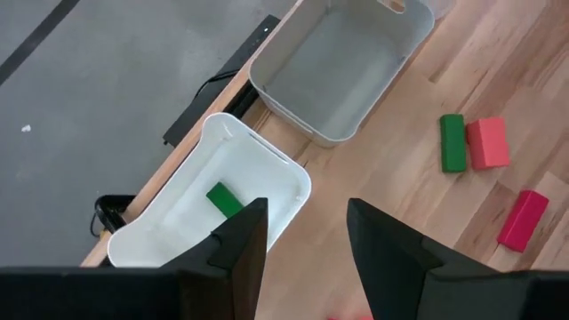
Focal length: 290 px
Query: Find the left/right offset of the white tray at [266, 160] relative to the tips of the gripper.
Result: left: 3.7 centimeters
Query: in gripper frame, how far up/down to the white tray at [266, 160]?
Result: down: 6.9 centimeters
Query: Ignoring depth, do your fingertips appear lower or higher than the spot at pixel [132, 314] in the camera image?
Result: higher
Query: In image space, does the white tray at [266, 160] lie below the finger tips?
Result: no
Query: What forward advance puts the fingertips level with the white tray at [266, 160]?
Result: 25.4 centimeters
